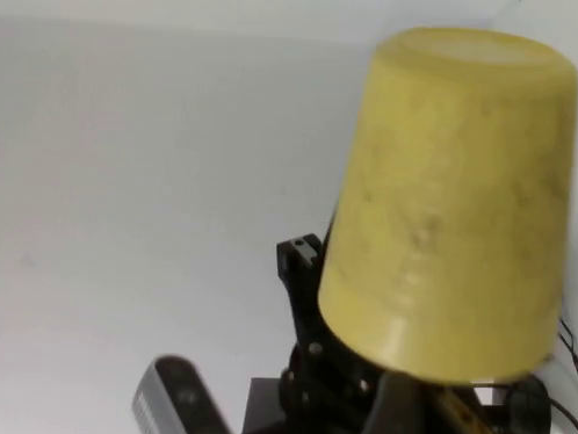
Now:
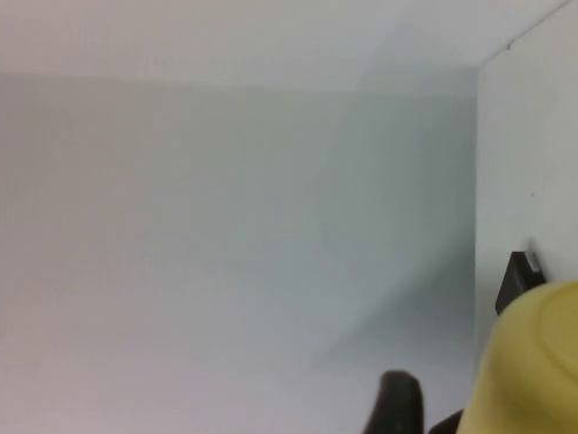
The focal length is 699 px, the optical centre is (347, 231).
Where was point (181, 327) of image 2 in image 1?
[194, 258]
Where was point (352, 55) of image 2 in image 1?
[361, 6]
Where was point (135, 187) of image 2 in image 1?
[155, 125]
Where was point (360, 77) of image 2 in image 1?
[369, 30]
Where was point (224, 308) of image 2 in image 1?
[234, 243]
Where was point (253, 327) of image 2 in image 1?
[260, 263]
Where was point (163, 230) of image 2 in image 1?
[180, 167]
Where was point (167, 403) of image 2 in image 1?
[178, 327]
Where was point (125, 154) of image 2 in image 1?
[148, 95]
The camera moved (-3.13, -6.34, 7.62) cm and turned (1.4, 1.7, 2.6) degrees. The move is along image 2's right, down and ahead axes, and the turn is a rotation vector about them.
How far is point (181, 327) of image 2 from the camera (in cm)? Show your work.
Match in image 1: (194, 258)
Lens distortion: small
With the camera's turn undone = (194, 258) rotated by (-1.4, -1.7, -2.6) degrees = (174, 283)
Parallax in y = 283 − 327 = -44 px
Pixels from centre = 283 − 231 = 52 px
Depth = (focal length × move down − pixels from centre × move ahead) / parallax = (699 × (-6.34) − 52 × 7.62) / (-44) = (-4431.66 − 396.24) / (-44) = -4827.9 / (-44) = 109.7 cm
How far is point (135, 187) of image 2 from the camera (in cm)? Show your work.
Match in image 1: (155, 125)
Lens distortion: small
With the camera's turn undone = (155, 125) rotated by (-1.4, -1.7, -2.6) degrees = (129, 151)
Parallax in y = 151 − 187 = -36 px
Pixels from centre = 151 − 231 = -80 px
Depth = (focal length × move down − pixels from centre × move ahead) / parallax = (699 × (-6.34) − (-80) × 7.62) / (-36) = (-4431.66 − (-609.6)) / (-36) = -3822.06 / (-36) = 106.2 cm
